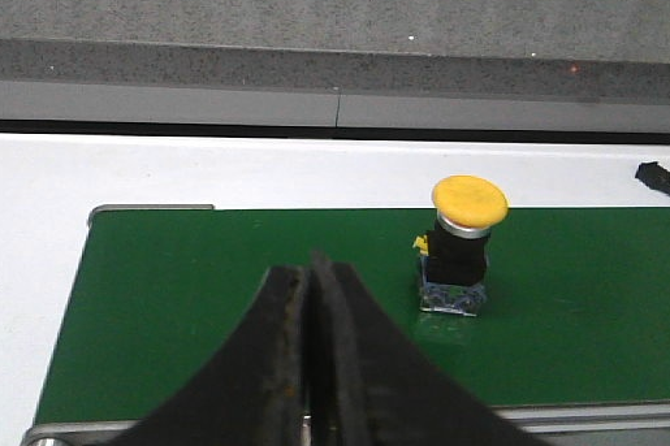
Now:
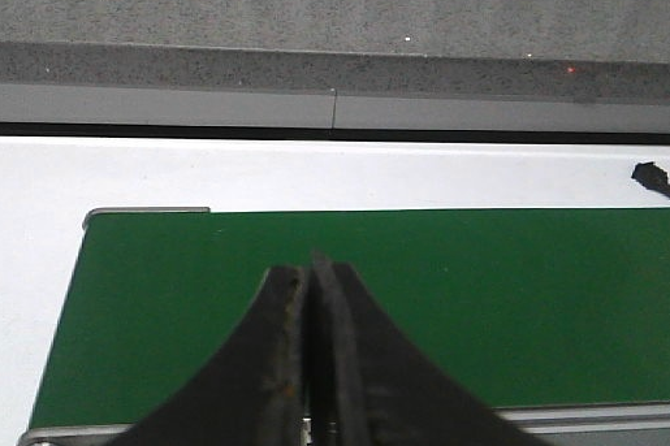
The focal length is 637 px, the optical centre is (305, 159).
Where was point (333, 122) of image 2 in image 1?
[337, 121]
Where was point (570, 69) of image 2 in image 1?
[574, 69]
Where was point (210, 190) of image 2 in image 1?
[214, 188]
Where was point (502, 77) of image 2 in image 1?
[506, 76]
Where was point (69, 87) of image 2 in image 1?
[73, 85]
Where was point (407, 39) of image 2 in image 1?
[411, 38]
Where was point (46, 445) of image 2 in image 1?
[51, 441]
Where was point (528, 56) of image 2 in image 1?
[532, 55]
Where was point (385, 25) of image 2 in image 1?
[389, 24]
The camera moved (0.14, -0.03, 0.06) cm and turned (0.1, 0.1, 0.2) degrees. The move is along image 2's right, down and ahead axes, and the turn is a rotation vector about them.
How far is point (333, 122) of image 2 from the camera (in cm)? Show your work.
Match in image 1: (337, 121)
Lens distortion: small
With the camera's turn undone = (337, 121) rotated by (-0.1, -0.1, -0.2) degrees = (336, 122)
Parallax in x = 336 − 333 = 3 px, too small to triangulate
Estimated depth ≈ 61.7 cm
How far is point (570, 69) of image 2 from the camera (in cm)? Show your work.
Match in image 1: (574, 69)
Lens distortion: small
With the camera's turn undone = (574, 69) rotated by (-0.1, -0.1, -0.2) degrees = (572, 69)
Parallax in x = 572 − 570 = 2 px, too small to triangulate
Estimated depth ≈ 58.3 cm
